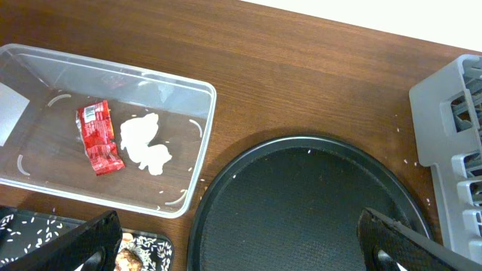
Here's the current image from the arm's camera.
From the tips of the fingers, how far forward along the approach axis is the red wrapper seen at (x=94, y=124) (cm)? 28.7
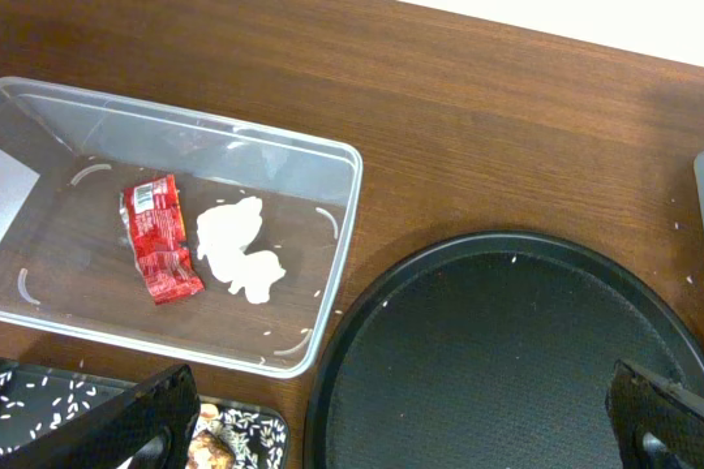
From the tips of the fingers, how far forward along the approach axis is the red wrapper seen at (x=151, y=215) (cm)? 28.8
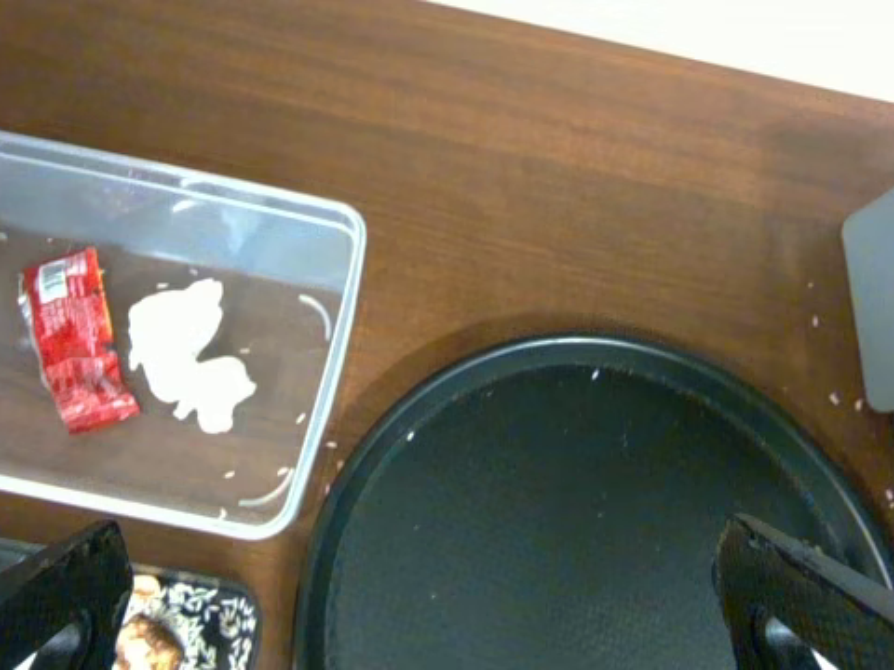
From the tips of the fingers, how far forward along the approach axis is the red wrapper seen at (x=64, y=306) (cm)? 28.8
